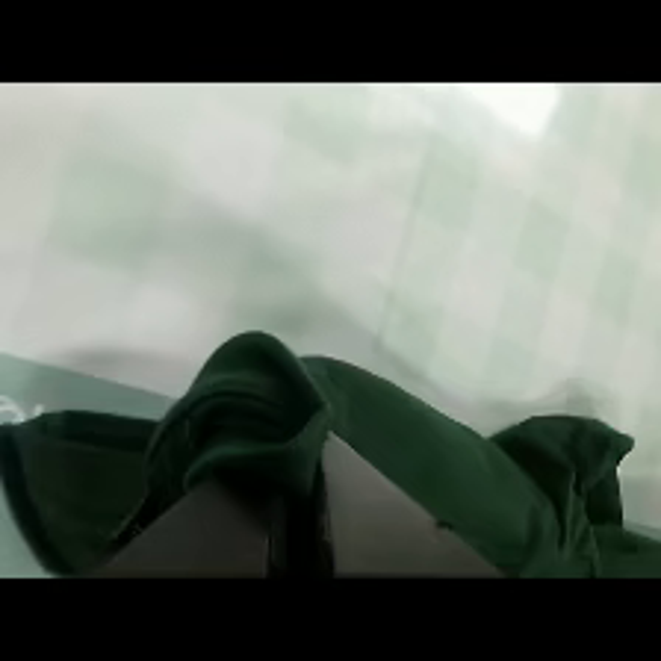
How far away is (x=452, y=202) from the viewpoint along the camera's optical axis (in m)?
0.357

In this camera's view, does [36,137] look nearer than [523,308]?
Yes

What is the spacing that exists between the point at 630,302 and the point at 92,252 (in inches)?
13.16

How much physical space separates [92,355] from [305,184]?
4.62 inches

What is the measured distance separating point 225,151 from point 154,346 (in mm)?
84

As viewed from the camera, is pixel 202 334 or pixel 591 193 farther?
pixel 591 193

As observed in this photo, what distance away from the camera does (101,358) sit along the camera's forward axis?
0.266 meters

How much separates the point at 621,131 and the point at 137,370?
1.062 ft

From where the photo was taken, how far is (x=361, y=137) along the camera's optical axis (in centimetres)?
32.4

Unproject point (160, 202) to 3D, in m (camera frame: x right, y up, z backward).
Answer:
(-0.057, 0.054, -0.275)

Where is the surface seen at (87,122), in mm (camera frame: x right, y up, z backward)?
(-80, 80, -257)

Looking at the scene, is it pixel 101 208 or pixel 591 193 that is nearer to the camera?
pixel 101 208

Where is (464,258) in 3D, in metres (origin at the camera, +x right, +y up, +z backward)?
(0.080, 0.043, -0.364)

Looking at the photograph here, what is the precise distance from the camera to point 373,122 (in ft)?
1.072

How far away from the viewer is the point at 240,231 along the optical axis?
295 millimetres

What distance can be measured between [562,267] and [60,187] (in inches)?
10.99

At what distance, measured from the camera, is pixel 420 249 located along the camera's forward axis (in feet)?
1.141

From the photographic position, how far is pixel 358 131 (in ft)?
1.060

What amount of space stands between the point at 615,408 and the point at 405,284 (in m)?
0.190

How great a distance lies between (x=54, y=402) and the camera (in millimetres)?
256

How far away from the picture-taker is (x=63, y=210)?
0.836ft
